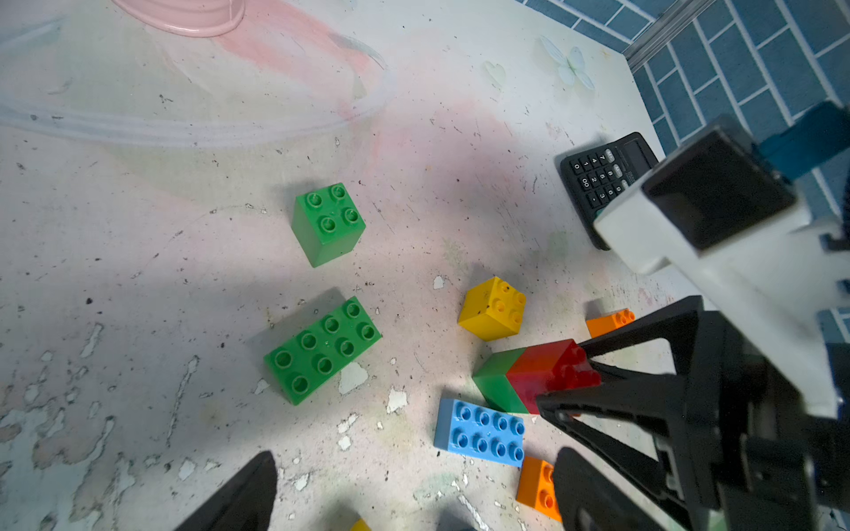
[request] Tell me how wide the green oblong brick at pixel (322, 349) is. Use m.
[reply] 0.031 meters
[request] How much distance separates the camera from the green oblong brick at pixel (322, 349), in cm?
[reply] 17.7 centimeters
